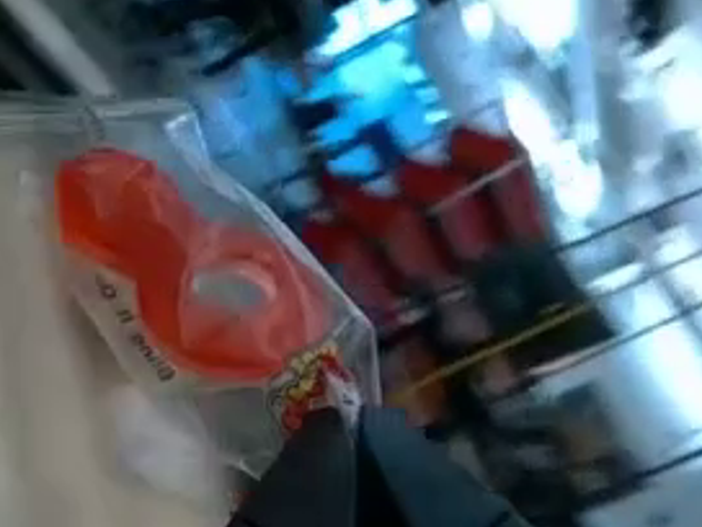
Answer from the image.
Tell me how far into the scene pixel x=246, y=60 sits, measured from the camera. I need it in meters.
4.640 m
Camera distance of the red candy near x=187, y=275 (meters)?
0.118 m
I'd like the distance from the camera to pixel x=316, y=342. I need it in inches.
4.5 in
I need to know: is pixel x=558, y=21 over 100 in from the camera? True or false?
true
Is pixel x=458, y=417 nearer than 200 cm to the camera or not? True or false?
false
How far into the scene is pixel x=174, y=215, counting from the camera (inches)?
4.8 in
